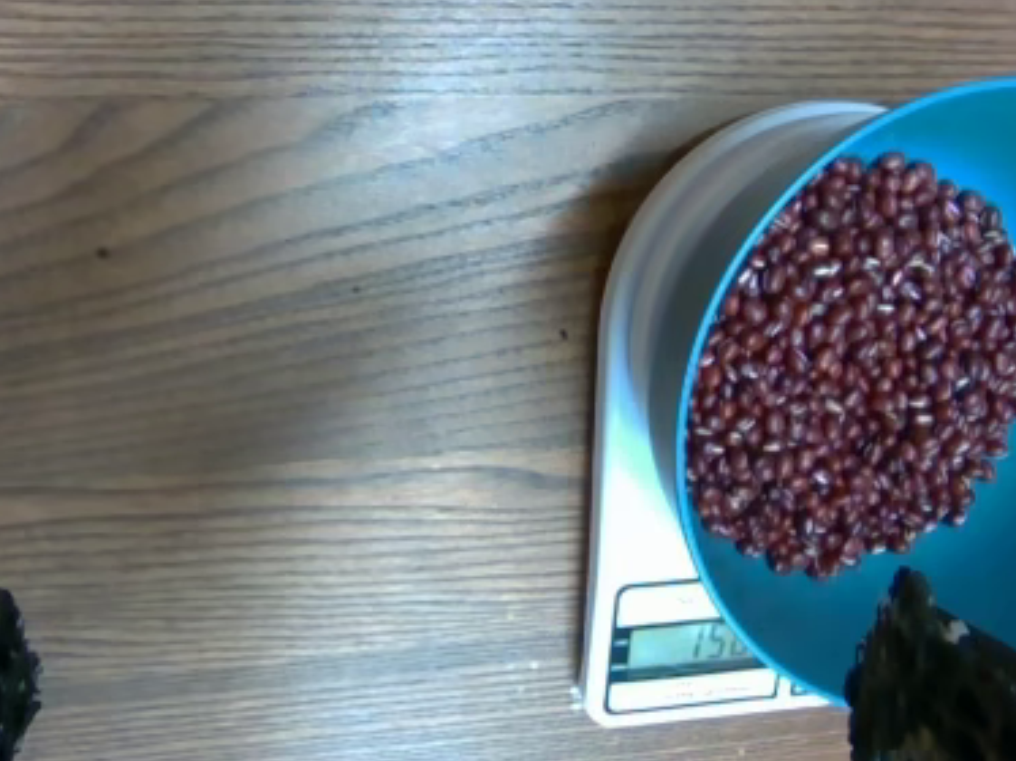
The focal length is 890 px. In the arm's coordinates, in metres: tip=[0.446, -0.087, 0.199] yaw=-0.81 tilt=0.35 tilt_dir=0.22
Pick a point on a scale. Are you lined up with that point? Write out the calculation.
Scale: at (666, 664)
Spot straight below the gripper: (345, 335)
Offset right in the picture ≈ 0.113 m
Offset up in the picture ≈ -0.121 m
Picture right, in the arm's axes = (cos(yaw), sin(yaw)) = (cos(-0.81), sin(-0.81)) = (0.689, -0.724)
Picture up, in the arm's axes = (-sin(yaw), cos(yaw)) = (0.724, 0.689)
Move = offset right × picture right + offset up × picture up = 0.113 × (0.689, -0.724) + (-0.121) × (0.724, 0.689) = (-0.010, -0.165) m
Target = tip + move = (0.446, -0.087) + (-0.010, -0.165) = (0.436, -0.252) m
Distance to move = √((-0.010)² + (-0.165)²) = 0.165 m
Lined up (within 0.02 m)? 0.165 ≥ 0.02, so no
